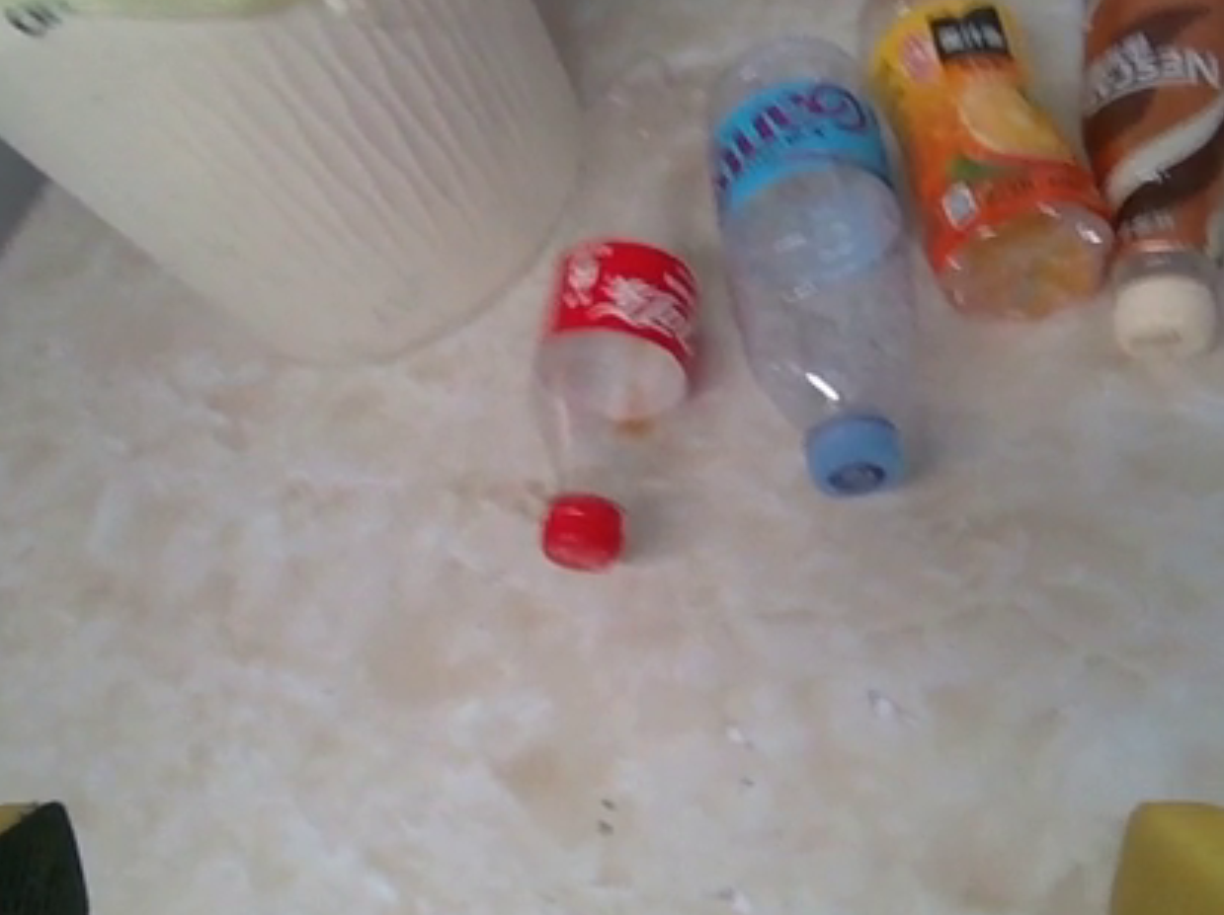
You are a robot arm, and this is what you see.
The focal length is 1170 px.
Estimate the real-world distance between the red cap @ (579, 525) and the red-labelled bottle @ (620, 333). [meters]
0.076 meters.
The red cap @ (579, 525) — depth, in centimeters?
42.4 centimeters.
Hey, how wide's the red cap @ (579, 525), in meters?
0.030 meters.
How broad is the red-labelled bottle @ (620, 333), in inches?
2.1 inches.
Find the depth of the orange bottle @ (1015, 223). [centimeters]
39.9 centimeters.
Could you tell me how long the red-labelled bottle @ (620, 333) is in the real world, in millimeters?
133 millimeters.
